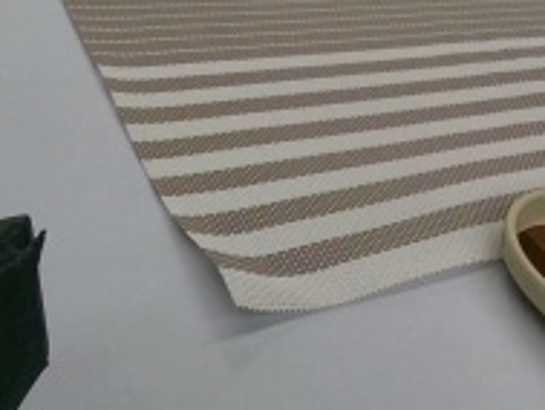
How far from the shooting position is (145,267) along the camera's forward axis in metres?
0.183

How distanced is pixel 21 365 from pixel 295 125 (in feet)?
0.602

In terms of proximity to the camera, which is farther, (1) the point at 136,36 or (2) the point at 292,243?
(1) the point at 136,36

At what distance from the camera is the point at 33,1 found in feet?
1.019

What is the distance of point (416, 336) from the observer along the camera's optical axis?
17.8cm

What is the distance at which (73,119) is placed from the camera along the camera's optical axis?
235mm

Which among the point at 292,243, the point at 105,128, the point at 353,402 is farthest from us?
the point at 105,128

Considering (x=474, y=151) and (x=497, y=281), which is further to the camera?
(x=474, y=151)

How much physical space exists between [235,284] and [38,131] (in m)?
0.101

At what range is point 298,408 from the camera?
0.509ft

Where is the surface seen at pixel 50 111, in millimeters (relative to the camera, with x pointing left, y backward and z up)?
(83, -237, 35)

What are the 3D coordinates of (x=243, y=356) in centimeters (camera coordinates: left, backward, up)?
(0.8, -16.5, -4.0)

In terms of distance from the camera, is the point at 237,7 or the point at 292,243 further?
the point at 237,7

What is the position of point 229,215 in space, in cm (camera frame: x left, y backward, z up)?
(1.4, -20.4, -0.3)

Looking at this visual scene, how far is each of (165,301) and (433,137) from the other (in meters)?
0.142

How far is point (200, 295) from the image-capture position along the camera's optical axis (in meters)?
0.179

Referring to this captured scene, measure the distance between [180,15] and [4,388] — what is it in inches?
10.70

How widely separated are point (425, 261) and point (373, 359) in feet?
0.142

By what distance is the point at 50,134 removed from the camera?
22.7 cm

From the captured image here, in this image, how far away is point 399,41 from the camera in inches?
13.21

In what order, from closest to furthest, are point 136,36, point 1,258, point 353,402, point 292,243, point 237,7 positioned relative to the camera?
1. point 1,258
2. point 353,402
3. point 292,243
4. point 136,36
5. point 237,7

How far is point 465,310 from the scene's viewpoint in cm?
18.9

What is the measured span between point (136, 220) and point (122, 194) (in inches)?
0.54
